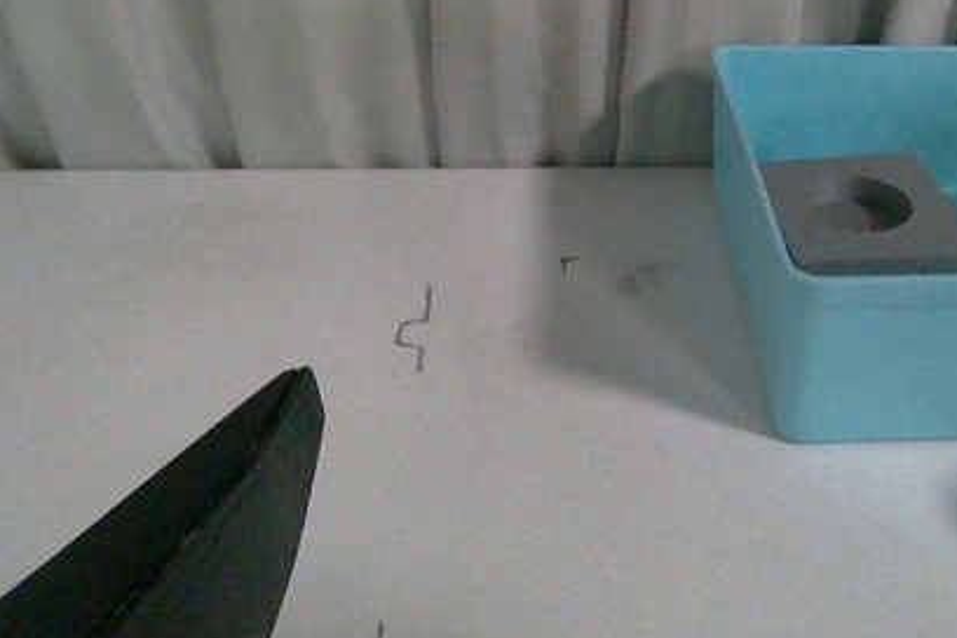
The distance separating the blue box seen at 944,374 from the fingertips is 34.5 cm.
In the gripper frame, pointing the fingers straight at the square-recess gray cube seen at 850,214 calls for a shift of 12.0 cm to the right and 18.3 cm down.
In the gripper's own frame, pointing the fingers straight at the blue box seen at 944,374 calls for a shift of 14.3 cm to the right and 20.8 cm down.
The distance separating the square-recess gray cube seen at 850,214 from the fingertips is 39.4 cm.
